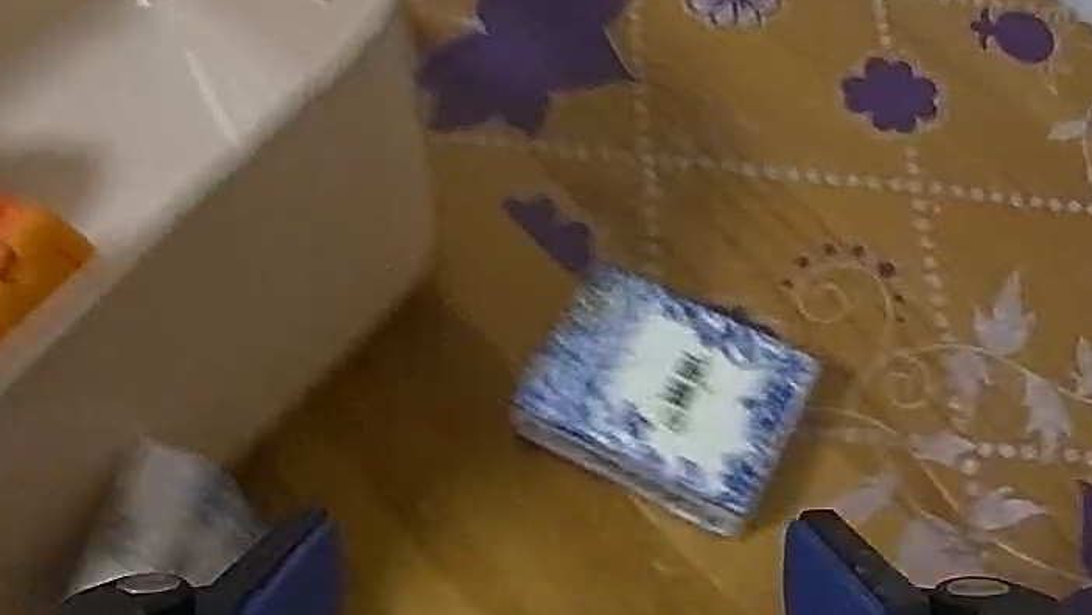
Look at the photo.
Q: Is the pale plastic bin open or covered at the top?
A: Open at the top
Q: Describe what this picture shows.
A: A gripper with two dark blue jaws is over a brownish-yellow cloth with purple and white patterns, where a small blue and white packet lies near a pale bin with something orange inside.
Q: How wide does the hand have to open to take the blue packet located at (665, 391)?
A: 6.5 cm.
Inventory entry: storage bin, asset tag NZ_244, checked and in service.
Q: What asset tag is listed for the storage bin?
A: The storage bin's asset tag is NZ_244.
